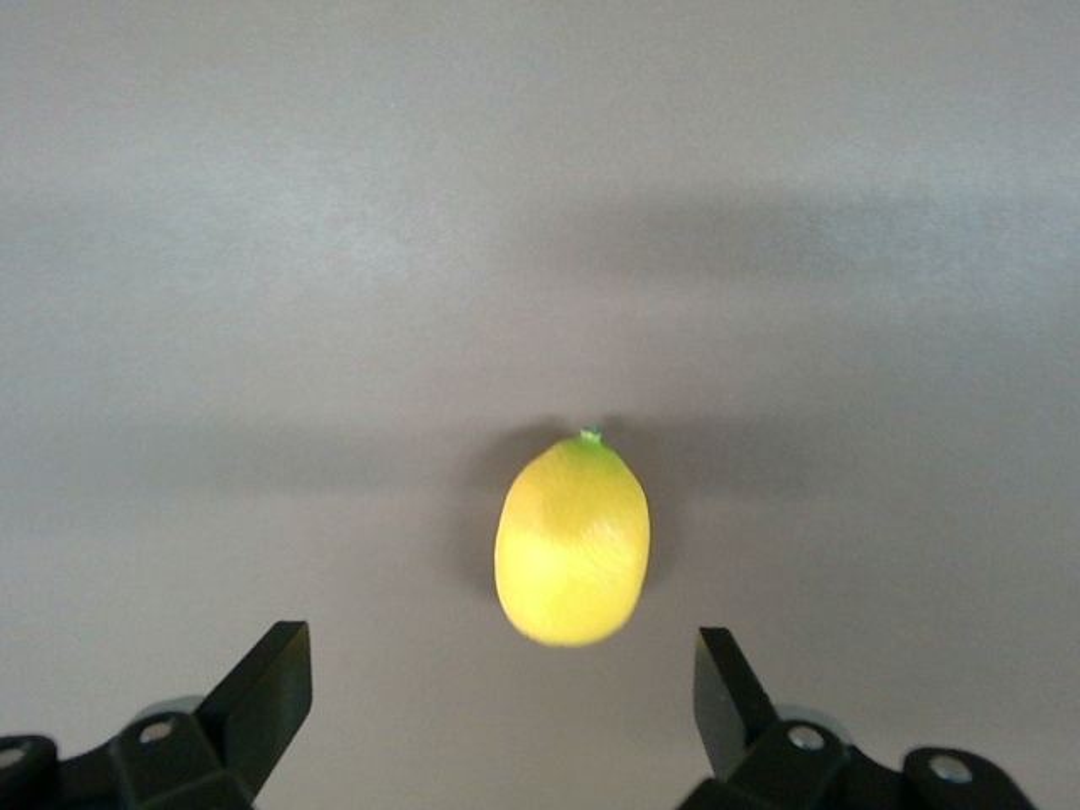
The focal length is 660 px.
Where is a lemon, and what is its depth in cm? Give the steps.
Pixel: (571, 540)
Edges: (572, 439), (572, 645)
Apparent size = 645 - 439 = 206 px
True size ≈ 8.3 cm
Depth = focal length · true size / apparent size = 660 · 8.3 / 206 = 26.6 cm
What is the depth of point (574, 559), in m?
0.248
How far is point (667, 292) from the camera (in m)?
0.278
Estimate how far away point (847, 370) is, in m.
0.286
